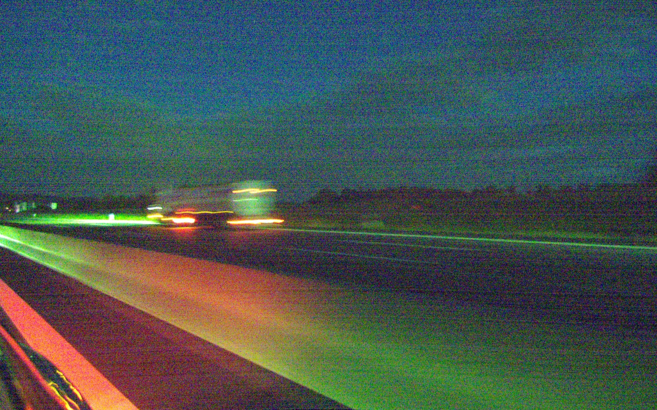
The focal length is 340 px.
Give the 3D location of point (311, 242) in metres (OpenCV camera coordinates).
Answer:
(-0.56, 1.70, 15.54)

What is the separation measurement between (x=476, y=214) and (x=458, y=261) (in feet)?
56.2

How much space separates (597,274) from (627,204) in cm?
1742

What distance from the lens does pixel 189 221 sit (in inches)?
1087

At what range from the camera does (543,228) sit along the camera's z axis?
20.5m

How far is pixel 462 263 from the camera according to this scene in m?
9.09

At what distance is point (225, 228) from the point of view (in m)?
24.2

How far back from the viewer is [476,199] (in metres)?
30.8

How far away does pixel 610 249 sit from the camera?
11497 millimetres

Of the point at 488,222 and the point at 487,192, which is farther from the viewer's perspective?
the point at 487,192

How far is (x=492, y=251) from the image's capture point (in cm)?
1146

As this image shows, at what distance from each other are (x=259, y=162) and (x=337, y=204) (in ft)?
57.3

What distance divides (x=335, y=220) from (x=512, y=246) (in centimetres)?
1975

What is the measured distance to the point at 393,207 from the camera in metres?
31.6

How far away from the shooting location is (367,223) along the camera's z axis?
28.4m

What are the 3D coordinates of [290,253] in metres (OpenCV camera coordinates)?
(-1.17, 1.68, 11.90)

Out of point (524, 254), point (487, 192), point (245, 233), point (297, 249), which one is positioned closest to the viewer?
point (524, 254)

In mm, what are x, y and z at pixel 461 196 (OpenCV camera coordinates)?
(13333, -705, 33046)

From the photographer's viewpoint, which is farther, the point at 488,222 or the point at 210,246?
the point at 488,222

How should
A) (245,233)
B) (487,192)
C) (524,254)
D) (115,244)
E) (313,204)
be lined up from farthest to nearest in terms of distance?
(313,204) > (487,192) > (245,233) > (524,254) > (115,244)

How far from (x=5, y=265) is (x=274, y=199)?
47.7 ft

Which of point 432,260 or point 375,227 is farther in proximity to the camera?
point 375,227

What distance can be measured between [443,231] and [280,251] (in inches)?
480
